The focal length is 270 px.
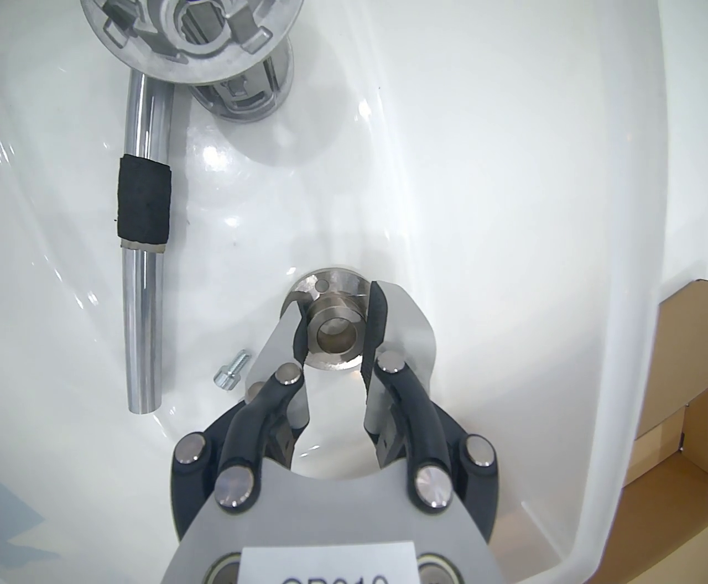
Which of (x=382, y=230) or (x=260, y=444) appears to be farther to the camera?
(x=382, y=230)

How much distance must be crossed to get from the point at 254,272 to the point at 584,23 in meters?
0.212

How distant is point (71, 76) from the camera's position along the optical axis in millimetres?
101

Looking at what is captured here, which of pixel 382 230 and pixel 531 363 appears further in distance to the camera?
pixel 531 363

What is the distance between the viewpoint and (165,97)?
3.94 inches

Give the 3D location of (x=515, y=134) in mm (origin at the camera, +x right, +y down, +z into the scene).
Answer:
(87, -79, 129)

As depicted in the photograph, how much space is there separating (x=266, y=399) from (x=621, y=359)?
24.8cm

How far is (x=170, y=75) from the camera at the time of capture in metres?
0.065

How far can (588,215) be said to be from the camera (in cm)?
14.6

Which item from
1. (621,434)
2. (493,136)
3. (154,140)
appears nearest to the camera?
(154,140)

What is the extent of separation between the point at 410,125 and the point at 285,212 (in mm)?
73

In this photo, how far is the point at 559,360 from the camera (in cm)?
17.4

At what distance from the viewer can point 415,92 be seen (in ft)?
0.390

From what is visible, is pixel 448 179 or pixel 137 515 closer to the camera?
pixel 448 179

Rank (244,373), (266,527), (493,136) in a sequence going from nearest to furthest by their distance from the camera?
(266,527)
(493,136)
(244,373)

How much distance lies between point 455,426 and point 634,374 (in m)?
0.219

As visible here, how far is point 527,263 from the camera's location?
15.2 cm

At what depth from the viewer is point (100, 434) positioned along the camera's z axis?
0.155m

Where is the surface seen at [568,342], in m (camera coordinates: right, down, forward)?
(0.150, 0.037, 0.172)

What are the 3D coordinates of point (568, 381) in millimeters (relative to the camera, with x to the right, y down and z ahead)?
(158, 66, 180)

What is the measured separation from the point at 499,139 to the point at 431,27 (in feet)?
0.198

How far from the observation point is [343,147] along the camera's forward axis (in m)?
0.123

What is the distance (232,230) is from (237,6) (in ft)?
0.281
